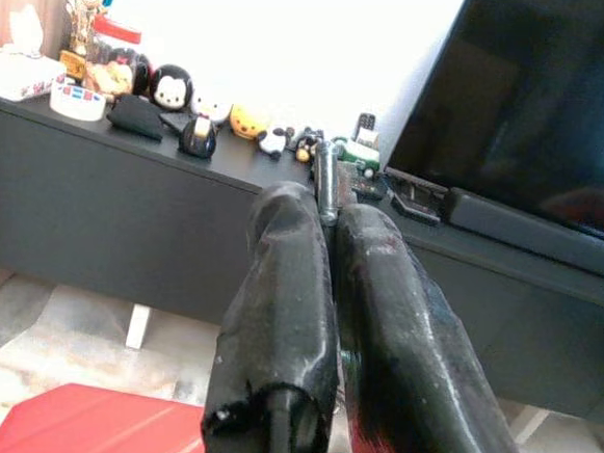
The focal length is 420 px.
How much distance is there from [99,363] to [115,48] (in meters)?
0.713

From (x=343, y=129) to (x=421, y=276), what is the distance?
1182mm

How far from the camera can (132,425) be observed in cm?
41.5

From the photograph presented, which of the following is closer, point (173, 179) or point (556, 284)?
point (173, 179)

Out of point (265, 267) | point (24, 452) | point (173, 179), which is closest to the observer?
point (265, 267)

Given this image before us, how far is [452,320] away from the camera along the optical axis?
0.205ft

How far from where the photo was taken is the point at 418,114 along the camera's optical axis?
1.039 m

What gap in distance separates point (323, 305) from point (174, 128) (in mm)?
841

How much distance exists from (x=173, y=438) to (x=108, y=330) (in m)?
0.735

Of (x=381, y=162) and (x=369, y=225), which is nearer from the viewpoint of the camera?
(x=369, y=225)

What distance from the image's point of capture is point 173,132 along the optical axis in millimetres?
848

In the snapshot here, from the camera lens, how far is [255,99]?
1140mm

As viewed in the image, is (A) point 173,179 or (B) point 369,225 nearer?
(B) point 369,225

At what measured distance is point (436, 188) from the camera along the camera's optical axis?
1.129m

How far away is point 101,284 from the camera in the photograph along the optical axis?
874 mm

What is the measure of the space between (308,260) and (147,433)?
0.429 m

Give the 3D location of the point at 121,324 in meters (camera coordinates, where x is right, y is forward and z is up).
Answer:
(-0.477, 1.092, -0.256)

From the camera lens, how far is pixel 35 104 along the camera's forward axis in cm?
71.6

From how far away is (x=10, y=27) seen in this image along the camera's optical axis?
77.7 centimetres

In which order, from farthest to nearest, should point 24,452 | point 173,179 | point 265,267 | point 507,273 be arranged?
point 507,273 > point 173,179 > point 24,452 > point 265,267

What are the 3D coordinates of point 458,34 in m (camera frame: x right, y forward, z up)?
(0.356, 0.945, 0.439)

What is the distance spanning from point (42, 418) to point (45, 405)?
13mm

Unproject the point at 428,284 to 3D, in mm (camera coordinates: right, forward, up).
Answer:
(20, 67, -9)
